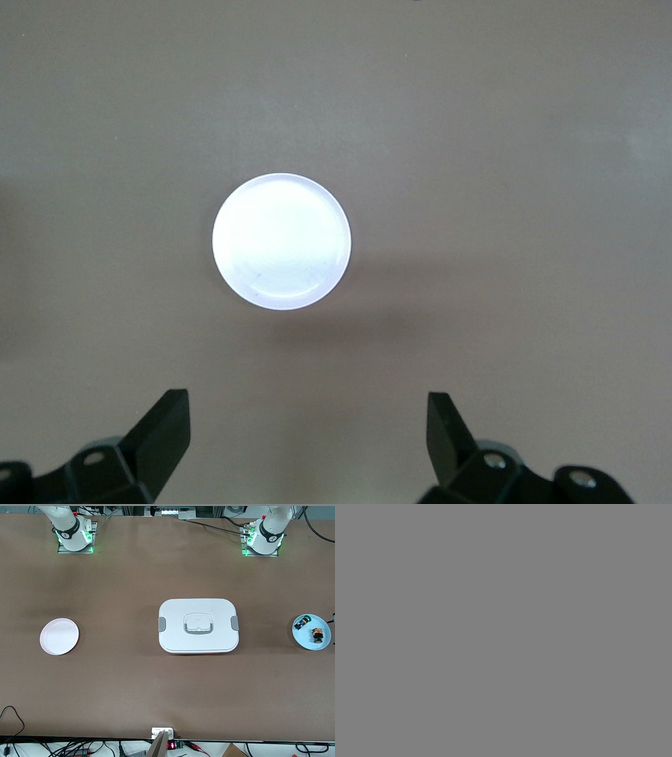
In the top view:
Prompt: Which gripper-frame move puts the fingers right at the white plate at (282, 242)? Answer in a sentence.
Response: The TCP reaches the white plate at (282, 242) after a tool-frame translation of 62mm to the left, 29mm up and 403mm forward.

